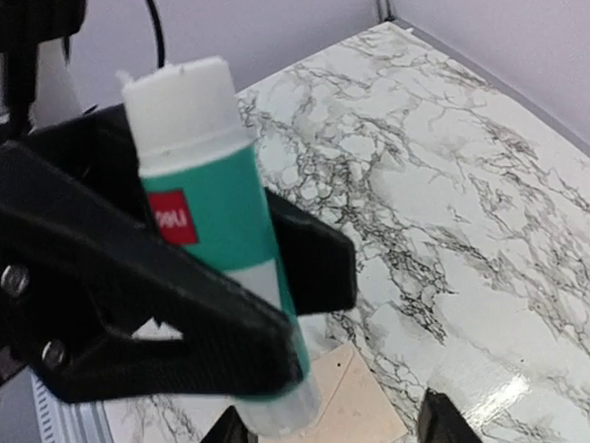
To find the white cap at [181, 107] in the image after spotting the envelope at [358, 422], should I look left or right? Left.
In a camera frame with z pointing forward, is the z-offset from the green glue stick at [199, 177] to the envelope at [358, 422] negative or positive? Positive.
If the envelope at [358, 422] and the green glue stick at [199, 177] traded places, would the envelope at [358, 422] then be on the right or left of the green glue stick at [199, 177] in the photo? Left.
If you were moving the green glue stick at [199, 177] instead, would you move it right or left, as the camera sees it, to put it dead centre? Right.
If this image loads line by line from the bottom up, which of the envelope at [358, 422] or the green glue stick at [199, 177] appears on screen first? The envelope.
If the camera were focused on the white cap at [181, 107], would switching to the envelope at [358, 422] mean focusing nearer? No.
